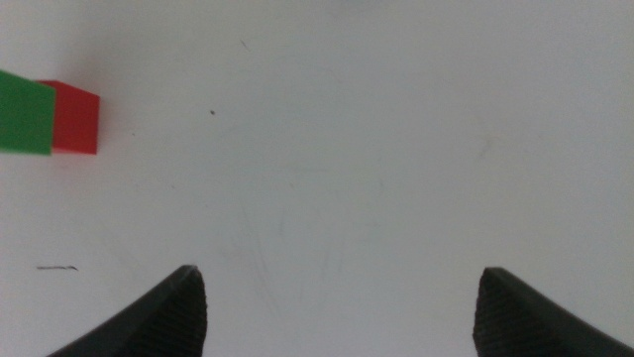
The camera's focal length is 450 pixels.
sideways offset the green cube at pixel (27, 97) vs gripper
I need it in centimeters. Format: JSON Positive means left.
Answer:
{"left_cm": 20.1}
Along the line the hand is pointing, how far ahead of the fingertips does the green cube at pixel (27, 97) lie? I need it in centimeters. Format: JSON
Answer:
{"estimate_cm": 19.8}
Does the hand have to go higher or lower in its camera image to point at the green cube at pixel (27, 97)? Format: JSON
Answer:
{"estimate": "up"}
